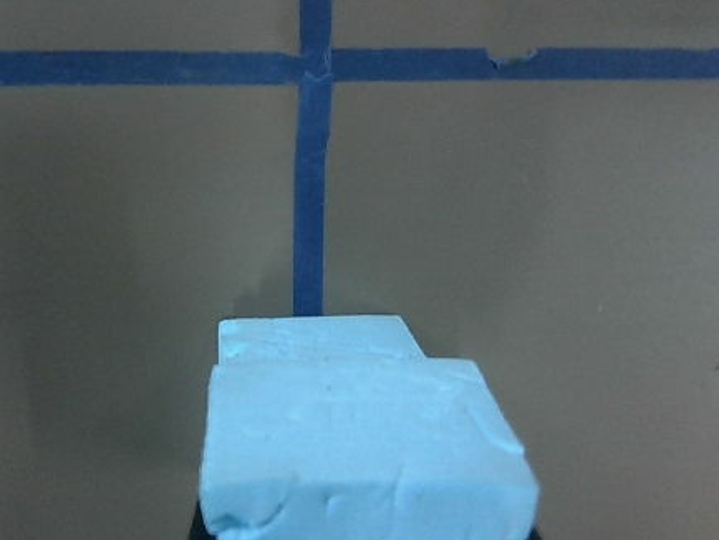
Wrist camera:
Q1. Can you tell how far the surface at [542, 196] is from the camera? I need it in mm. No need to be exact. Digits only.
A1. 258

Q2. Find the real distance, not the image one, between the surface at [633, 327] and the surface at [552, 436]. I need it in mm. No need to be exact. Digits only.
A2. 49

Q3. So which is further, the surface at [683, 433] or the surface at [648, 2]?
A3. surface at [683, 433]

